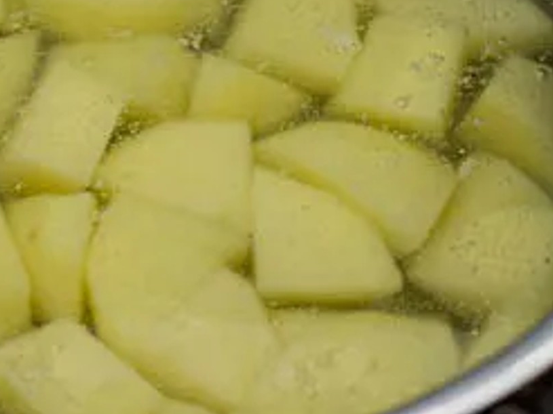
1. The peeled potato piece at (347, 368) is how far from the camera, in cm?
49.1
